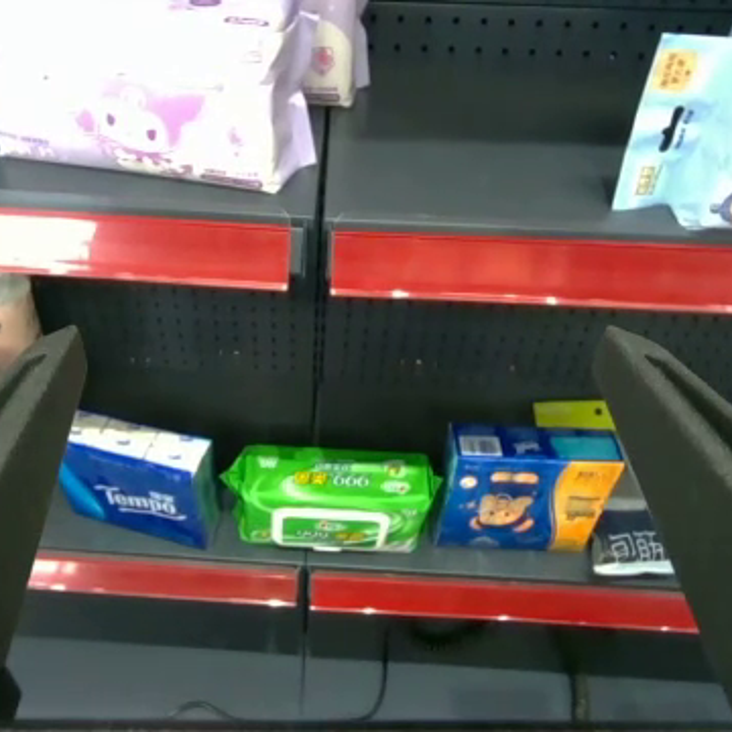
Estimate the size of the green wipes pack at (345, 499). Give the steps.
True size ≈ 18.0 cm
Opposite edges: (237, 493), (430, 505)
Size in the image = sqrt((430 - 237)^2 + (505 - 493)^2) = 193 px
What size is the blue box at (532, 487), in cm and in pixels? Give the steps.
True size ≈ 15.7 cm
Opposite edges: (445, 484), (610, 491)
Size in the image = sqrt((610 - 445)^2 + (491 - 484)^2) = 165 px
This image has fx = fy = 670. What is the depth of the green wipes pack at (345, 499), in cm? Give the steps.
Depth = focal length * true size / size in the image = 670 * 18.0 / 193 = 62.5 cm
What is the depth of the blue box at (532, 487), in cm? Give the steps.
Depth = focal length * true size / size in the image = 670 * 15.7 / 165 = 63.8 cm
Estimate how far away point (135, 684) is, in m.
0.931
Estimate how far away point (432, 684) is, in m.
0.945
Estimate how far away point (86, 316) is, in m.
0.777
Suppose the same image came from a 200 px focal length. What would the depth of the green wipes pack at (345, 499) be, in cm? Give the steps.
Depth = focal length * true size / size in the image = 200 * 18.0 / 193 = 18.7 cm
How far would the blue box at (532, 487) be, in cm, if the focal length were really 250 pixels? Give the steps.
Depth = focal length * true size / size in the image = 250 * 15.7 / 165 = 23.8 cm
